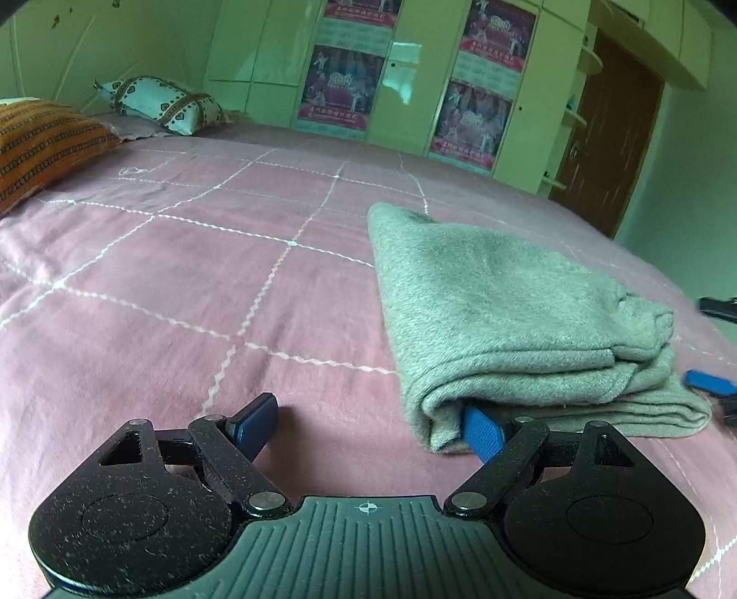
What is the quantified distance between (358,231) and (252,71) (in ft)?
5.995

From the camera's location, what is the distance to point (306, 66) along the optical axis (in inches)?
59.16

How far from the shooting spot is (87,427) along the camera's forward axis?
0.116m

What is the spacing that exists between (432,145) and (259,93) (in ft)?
3.388

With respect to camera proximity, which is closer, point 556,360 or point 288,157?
point 556,360

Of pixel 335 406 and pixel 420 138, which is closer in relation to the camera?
pixel 335 406

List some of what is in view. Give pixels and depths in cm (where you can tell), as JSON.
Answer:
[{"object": "grey pants", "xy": [507, 304]}, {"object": "pink bed cover", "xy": [194, 286], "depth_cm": 22.1}, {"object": "brown door", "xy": [604, 134], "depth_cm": 199.9}, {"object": "white patterned pillow", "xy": [161, 104], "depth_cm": 67.0}, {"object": "orange striped pillow", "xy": [42, 148]}]

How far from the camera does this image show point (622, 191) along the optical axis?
2265mm

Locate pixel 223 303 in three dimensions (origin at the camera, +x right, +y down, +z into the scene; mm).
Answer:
(-93, -11, 214)

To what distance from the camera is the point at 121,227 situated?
0.887 ft

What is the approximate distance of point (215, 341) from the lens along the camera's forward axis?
18.4cm

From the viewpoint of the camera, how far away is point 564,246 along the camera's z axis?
0.588m

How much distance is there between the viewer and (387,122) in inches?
66.50

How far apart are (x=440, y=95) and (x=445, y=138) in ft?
0.860

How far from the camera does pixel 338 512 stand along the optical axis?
0.061m

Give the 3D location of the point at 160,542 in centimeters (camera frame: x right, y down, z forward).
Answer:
(-3.7, 4.0, 4.5)

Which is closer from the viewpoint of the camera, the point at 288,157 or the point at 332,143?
the point at 288,157

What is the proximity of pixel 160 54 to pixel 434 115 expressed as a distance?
1439 mm
